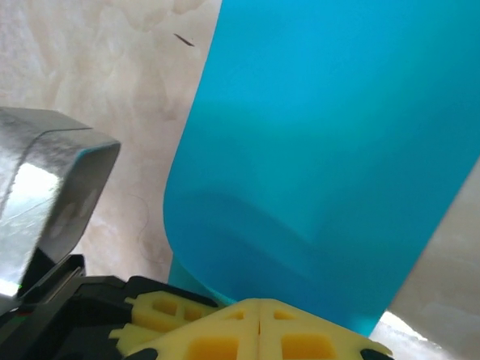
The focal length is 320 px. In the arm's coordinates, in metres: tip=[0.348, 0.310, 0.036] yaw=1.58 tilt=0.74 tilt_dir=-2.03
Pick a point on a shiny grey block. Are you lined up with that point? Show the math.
Shiny grey block: pixel (48, 183)
Where the gripper would land, going straight down: (306, 286)
Offset right in the picture: about -0.028 m
Offset up in the picture: about 0.040 m
Picture right, in the arm's axes = (cos(yaw), sin(yaw)) = (cos(1.58), sin(1.58)) = (-0.009, 1.000)
Picture up, in the arm's axes = (-sin(yaw), cos(yaw)) = (-1.000, -0.009)
Move = offset right * picture right + offset up * picture up = -0.028 * (-0.009, 1.000) + 0.040 * (-1.000, -0.009) = (-0.040, -0.028) m
Goal = tip + move = (0.348, 0.310) + (-0.040, -0.028) = (0.308, 0.282) m
Length of the move = sqrt((-0.040)^2 + (-0.028)^2) = 0.049 m
Lined up (within 0.02 m)? 0.049 >= 0.02, so no
